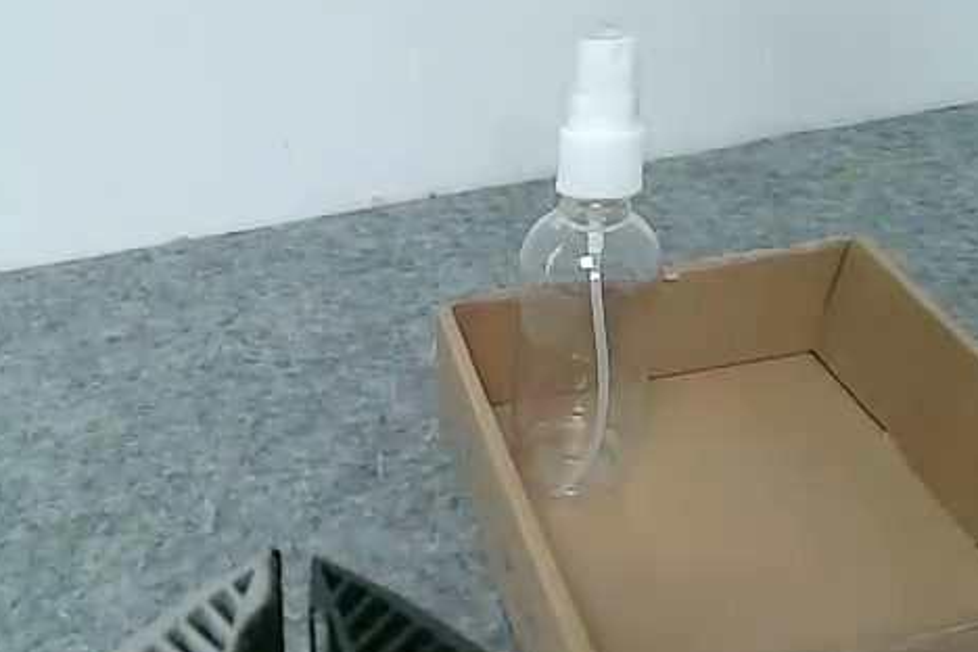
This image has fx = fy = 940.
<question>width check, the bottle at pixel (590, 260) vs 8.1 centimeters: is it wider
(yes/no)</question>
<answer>No.</answer>
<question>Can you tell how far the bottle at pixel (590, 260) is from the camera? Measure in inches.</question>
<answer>12.7 inches.</answer>
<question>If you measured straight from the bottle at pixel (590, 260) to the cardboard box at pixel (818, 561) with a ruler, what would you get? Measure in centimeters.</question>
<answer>14.7 centimeters.</answer>
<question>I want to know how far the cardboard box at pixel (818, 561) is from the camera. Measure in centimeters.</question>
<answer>35.9 centimeters.</answer>
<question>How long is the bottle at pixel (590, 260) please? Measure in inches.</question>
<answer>7.0 inches.</answer>
